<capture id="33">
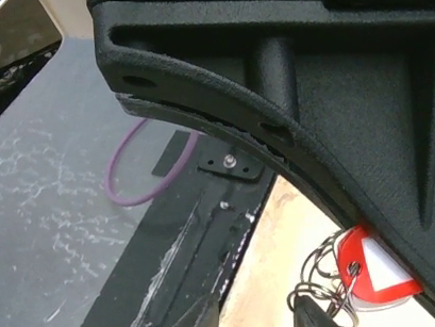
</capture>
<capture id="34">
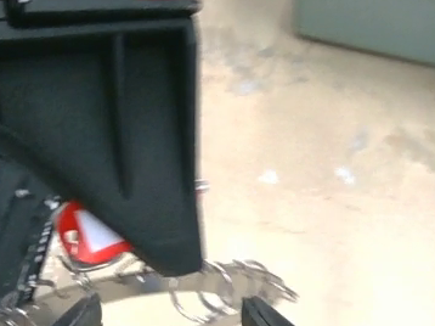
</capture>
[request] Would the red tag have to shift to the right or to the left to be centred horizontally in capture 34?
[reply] right
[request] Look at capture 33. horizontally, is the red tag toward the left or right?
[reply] right
